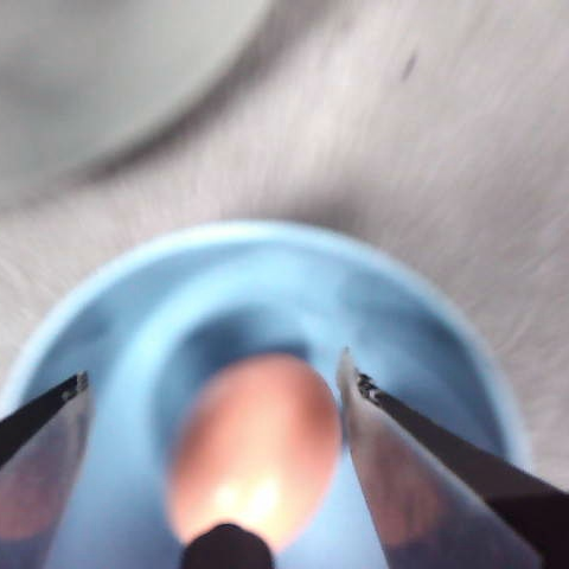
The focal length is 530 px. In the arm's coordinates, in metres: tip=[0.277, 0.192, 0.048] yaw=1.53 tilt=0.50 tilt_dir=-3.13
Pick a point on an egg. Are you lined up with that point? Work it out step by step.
Egg: pixel (257, 445)
Going straight down, the gripper lands at: (219, 384)
Gap right in the image ≈ 0.010 m
Gap up in the image ≈ -0.015 m
Image right, in the arm's axes = (cos(yaw), sin(yaw)) = (cos(1.53), sin(1.53)) = (0.041, 0.999)
Image up, in the arm's axes = (-sin(yaw), cos(yaw)) = (-0.999, 0.041)
Move = gap right × image right + gap up × image up = 0.010 × (0.041, 0.999) + (-0.015) × (-0.999, 0.041) = (0.015, 0.009) m
Target = tip + move = (0.277, 0.192) + (0.015, 0.009) = (0.292, 0.201) m
Length of the move = √(0.015² + 0.009²) = 0.017 m
Lined up (within 0.02 m)? 0.017 < 0.02, so yes
